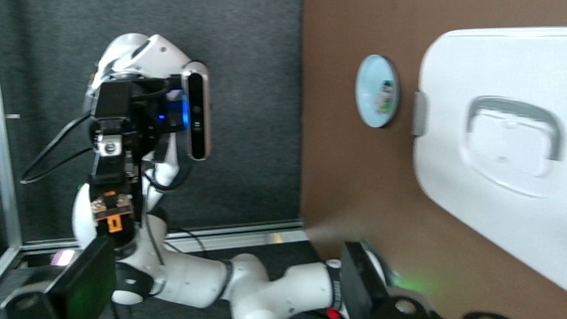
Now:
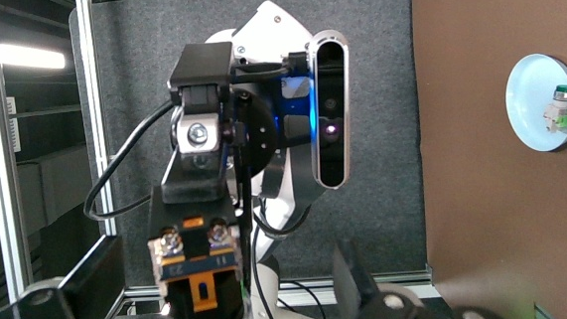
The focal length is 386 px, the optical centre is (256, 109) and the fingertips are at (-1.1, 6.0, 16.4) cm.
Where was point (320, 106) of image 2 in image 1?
[190, 110]
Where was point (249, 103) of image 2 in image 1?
[142, 112]
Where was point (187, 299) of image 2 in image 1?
[106, 227]
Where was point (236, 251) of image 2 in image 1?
[130, 205]
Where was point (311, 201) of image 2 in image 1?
[190, 166]
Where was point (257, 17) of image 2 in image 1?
[150, 47]
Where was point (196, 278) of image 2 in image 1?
[111, 218]
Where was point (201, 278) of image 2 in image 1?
[113, 217]
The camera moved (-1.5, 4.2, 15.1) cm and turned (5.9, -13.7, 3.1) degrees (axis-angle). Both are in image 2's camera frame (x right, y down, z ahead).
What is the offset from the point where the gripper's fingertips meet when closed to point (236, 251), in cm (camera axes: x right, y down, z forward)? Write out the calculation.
Same point in image 1: (130, 205)
Lens distortion: too large to triangulate
Depth ≈ 15.3 cm
Right of the camera = (x − centre x) × depth / focal length = (236 − 256) × 15.3 / 386 = -0.8 cm
Down from the camera = (y − centre y) × depth / focal length = (251 − 109) × 15.3 / 386 = 5.6 cm
Offset = (right, down, depth) − fingertips = (-0.8, 5.6, 15.3) − (-1.1, 6.0, 16.4) = (0.3, -0.4, -1.1) cm
Between the fingers? yes
